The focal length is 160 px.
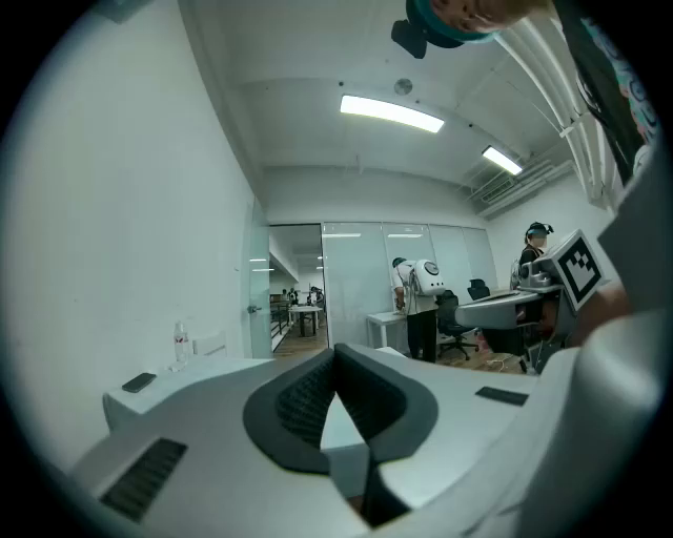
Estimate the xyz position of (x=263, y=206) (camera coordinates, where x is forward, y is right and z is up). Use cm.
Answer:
(243.4, -120.5, 103.1)

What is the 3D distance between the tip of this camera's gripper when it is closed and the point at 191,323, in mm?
1094

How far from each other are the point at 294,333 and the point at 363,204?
371.0 centimetres

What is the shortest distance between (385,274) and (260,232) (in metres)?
1.964

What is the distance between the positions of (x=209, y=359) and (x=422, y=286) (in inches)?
72.87

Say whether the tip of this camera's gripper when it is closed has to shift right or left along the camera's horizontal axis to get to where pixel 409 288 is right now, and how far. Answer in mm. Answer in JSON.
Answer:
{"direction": "right", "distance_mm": 846}

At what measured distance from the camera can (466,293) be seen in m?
2.732

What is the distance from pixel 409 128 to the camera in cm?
185.2

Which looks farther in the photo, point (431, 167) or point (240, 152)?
point (431, 167)

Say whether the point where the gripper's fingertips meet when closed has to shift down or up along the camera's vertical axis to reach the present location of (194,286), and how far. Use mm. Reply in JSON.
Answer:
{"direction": "down", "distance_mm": 61}

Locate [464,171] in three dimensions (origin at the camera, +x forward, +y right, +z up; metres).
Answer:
(2.552, 2.768, 2.072)

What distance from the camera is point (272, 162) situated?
2.320 m

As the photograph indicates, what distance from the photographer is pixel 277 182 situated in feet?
8.407

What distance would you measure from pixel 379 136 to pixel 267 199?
82.49 inches

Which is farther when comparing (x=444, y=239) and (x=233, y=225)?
(x=444, y=239)

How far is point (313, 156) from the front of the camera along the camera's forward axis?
232.3cm

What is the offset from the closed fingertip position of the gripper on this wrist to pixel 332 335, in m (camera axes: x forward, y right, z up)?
(2.108, -0.046, -0.942)

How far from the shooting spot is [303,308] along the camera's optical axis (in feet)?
13.642

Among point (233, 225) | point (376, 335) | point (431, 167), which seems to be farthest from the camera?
point (431, 167)

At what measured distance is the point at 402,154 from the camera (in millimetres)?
2350

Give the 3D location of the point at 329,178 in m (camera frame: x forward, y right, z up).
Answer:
(2.724, -0.107, 1.674)

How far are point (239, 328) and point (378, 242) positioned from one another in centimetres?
232.0

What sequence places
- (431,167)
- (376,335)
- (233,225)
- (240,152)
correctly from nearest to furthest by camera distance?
1. (233,225)
2. (240,152)
3. (376,335)
4. (431,167)

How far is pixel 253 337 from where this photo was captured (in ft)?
4.653

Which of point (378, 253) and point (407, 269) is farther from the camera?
point (378, 253)

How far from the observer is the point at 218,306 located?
1041 mm

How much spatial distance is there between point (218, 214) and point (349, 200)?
2.163 meters
